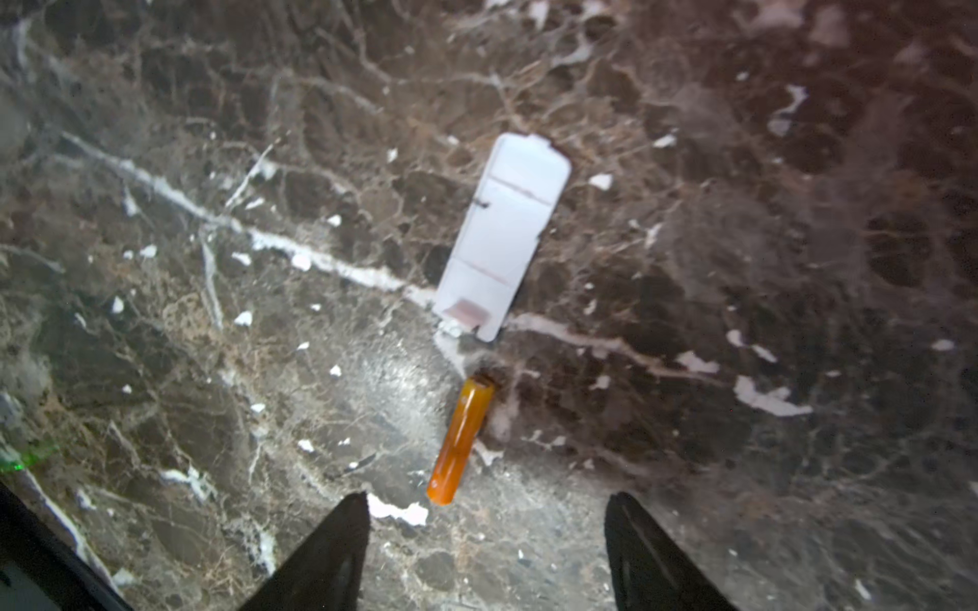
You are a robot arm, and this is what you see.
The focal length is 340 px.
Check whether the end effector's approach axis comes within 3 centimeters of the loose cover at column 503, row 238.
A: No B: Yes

A: No

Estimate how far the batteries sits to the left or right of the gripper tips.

Left 0.6 centimeters

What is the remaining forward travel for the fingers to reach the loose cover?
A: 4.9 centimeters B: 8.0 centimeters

A: 4.9 centimeters

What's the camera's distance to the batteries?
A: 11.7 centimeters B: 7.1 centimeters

A: 11.7 centimeters

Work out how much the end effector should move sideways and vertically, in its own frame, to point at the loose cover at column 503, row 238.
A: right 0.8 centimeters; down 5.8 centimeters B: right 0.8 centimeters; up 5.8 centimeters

B: right 0.8 centimeters; up 5.8 centimeters

